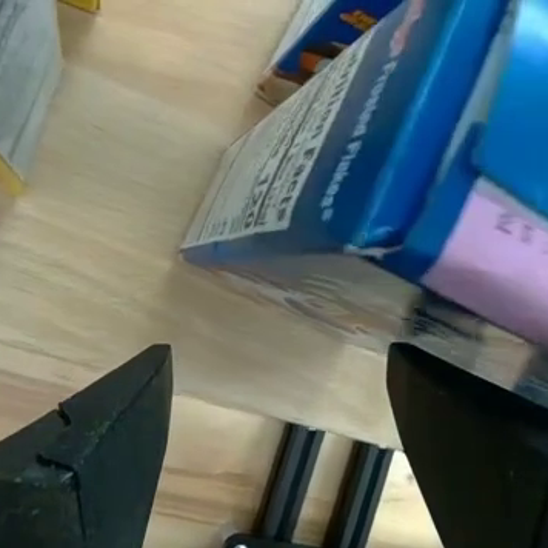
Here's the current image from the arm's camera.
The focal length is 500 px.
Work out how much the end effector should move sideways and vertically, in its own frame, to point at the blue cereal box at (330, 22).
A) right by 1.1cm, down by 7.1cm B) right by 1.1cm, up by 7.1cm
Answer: B) right by 1.1cm, up by 7.1cm
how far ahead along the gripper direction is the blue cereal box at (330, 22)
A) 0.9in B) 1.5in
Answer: B) 1.5in
